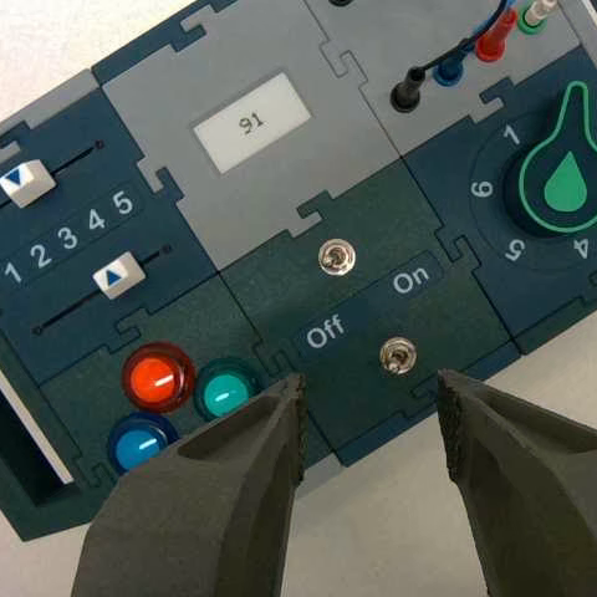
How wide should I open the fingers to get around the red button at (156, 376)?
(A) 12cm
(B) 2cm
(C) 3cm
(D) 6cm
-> C
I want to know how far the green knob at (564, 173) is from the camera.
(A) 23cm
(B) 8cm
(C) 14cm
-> A
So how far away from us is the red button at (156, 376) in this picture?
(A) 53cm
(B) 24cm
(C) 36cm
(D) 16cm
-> B
